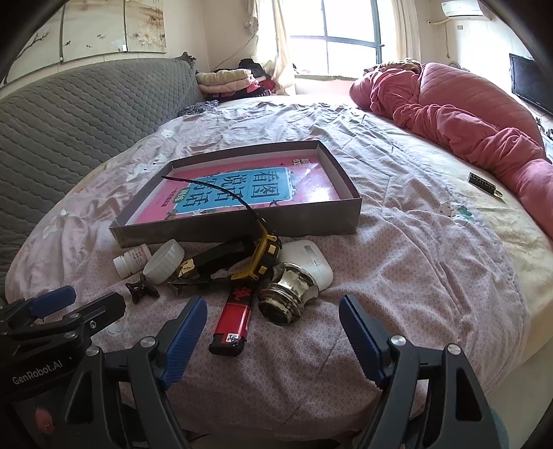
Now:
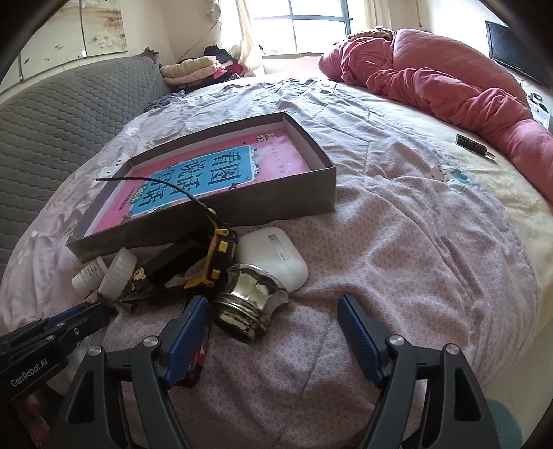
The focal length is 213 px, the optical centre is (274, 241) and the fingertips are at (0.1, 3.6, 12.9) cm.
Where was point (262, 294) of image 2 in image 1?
[302, 286]
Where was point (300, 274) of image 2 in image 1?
[328, 277]
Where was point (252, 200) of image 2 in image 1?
[293, 218]
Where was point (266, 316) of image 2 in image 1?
[301, 304]
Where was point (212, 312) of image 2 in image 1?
[258, 298]
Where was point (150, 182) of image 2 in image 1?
[193, 186]
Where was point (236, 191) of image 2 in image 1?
[277, 208]
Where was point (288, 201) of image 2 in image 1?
[321, 221]
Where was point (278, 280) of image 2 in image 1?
[313, 279]
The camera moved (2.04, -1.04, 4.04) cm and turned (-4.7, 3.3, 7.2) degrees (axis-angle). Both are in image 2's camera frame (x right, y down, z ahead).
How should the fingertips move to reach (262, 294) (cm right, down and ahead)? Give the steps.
In image 1: (302, 286)
Lens distortion: small
Without the rotation = (302, 286) rotated by (4.7, -3.3, -7.2) degrees = (294, 265)
Shift in x = 294 - 262 = 32 px
Pixels from centre = 294 - 274 = 20 px
Depth = (focal length · move right - pixels from centre · move ahead) / shift = (213 · 2.04 - 20 · 4.04) / 32 = (434.52 - 80.8) / 32 = 353.72 / 32 = 11.1 cm
Right of the camera = (x - centre x) · depth / focal length = (262 - 274) · 11.1 / 213 = -0.6 cm
Down from the camera = (y - centre y) · depth / focal length = (294 - 241) · 11.1 / 213 = 2.8 cm
From the fingertips = (right, down, depth) - fingertips = (-0.6, 2.8, 11.1) - (0.1, 3.6, 12.9) = (-0.7, -0.8, -1.8) cm
Would closing now pinch that exact spot? maybe
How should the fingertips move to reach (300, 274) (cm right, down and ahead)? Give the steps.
In image 1: (328, 277)
Lens distortion: small
Without the rotation = (328, 277) rotated by (4.7, -3.3, -7.2) degrees = (318, 253)
Shift in y = 253 - 274 = -21 px
Pixels from centre = 253 - 241 = 12 px
Depth = (focal length · move down - pixels from centre · move ahead) / shift = (213 · (-1.04) - 12 · 4.04) / (-21) = (-221.52 - 48.48) / (-21) = -270 / (-21) = 12.9 cm
Right of the camera = (x - centre x) · depth / focal length = (300 - 274) · 12.9 / 213 = 1.6 cm
Down from the camera = (y - centre y) · depth / focal length = (274 - 241) · 12.9 / 213 = 2.0 cm
From the fingertips = (right, down, depth) - fingertips = (1.6, 2.0, 12.9) - (0.1, 3.6, 12.9) = (1.5, -1.6, 0.0) cm
Would closing now pinch that exact spot? maybe
